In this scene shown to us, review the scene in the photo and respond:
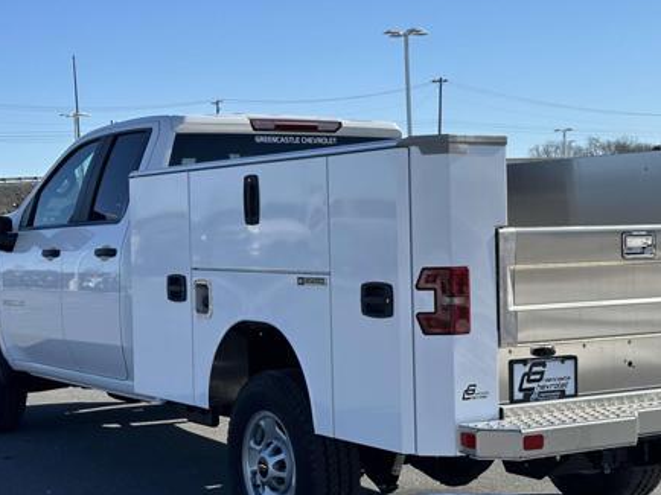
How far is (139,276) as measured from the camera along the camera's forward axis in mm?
6850

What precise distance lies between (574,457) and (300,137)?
3729mm

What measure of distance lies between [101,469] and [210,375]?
89.6 inches

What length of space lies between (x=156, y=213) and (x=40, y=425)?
390 cm

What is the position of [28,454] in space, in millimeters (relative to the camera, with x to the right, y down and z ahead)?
(-2260, 1551, 8529)

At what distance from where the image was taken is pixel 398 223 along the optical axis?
4.68 meters

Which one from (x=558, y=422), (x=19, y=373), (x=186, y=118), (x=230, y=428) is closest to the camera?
(x=558, y=422)

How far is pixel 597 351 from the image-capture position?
5.09 m

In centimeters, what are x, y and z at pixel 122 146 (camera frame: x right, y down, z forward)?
(-140, -68, 765)

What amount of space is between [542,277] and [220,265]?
1870mm

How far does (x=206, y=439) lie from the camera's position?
907 cm

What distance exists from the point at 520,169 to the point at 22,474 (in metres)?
4.01

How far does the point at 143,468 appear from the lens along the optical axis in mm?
8027

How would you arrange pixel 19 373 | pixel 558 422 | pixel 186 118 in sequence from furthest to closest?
pixel 19 373 > pixel 186 118 > pixel 558 422

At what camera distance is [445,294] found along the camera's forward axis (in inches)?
182

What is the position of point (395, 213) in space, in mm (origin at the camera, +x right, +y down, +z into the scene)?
(271, -140, 4697)

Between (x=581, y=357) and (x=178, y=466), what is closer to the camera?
(x=581, y=357)

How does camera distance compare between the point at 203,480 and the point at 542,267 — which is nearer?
the point at 542,267

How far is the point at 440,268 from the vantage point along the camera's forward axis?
463 centimetres

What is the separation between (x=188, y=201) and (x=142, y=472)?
249 cm

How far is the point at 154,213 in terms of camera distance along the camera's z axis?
6.62 metres

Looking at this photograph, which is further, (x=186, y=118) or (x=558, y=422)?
(x=186, y=118)

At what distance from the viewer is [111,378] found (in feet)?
24.7
